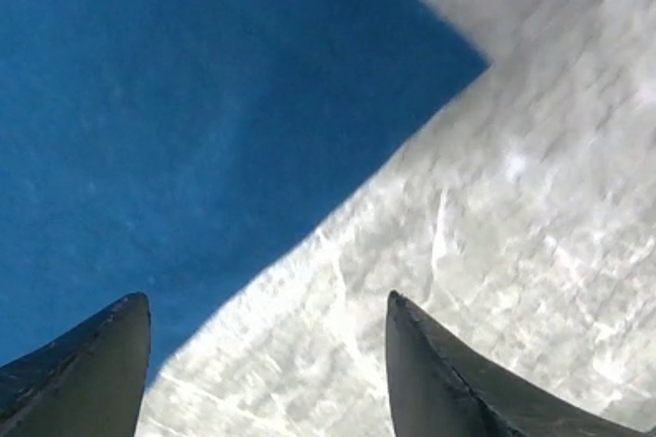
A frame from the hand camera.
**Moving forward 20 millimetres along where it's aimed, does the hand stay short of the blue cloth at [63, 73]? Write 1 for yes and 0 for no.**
1

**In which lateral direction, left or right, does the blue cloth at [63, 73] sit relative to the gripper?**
left

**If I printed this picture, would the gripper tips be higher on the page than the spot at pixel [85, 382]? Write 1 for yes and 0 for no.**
1

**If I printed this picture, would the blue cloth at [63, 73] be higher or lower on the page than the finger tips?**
higher

